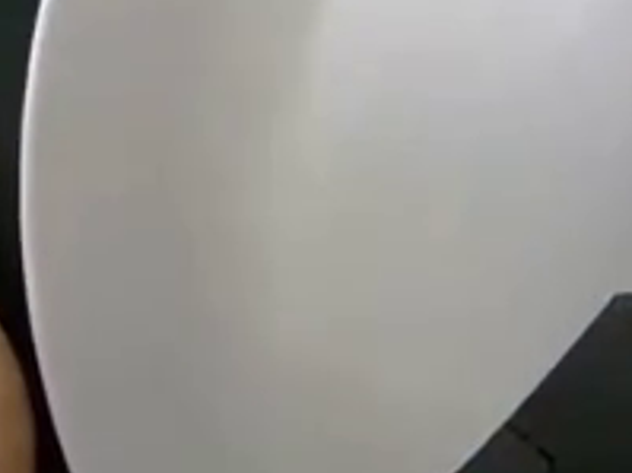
What distance separates the surface at (x=160, y=119) from the camera in meters?
Answer:
That's 0.198 meters.
How much more depth does the surface at (x=312, y=99) have than the surface at (x=557, y=395) in meters?
Answer:
The surface at (x=312, y=99) sits 0.124 meters further back.
i need the depth for the surface at (x=214, y=471)
(Unit: meters)
Answer:
0.203 meters.
Let me know the depth of the surface at (x=408, y=446). (Unit: meters)
Answer:
Maybe 0.209 meters.
the depth at the surface at (x=128, y=11) in meters?
Answer:
Its depth is about 0.192 meters.
Find the distance between the surface at (x=265, y=11) and the camera. (Unit: meters)
Answer:
0.198 meters.
